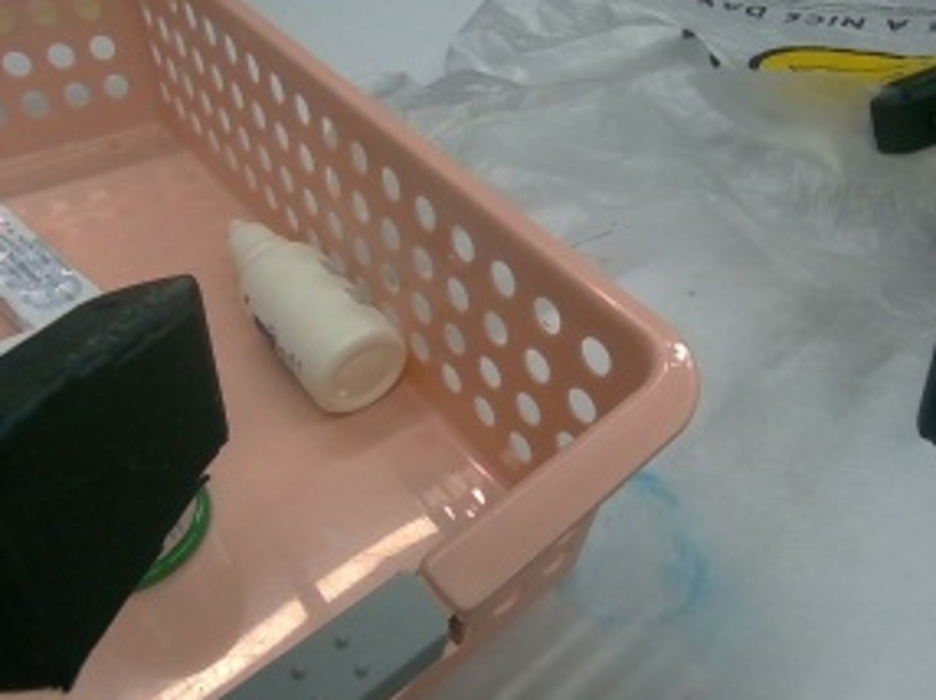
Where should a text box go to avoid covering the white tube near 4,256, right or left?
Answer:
right
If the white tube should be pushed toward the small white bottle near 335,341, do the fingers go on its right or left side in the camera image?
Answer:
left
